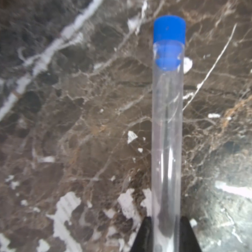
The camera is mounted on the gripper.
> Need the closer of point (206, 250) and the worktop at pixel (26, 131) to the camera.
point (206, 250)
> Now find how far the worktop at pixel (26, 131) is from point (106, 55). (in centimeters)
~6.6 centimeters
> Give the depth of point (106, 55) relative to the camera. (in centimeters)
~11.3 centimeters
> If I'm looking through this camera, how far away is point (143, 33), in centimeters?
~10.7 centimeters
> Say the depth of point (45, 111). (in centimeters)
~12.4 centimeters
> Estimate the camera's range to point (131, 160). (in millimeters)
~111 millimeters
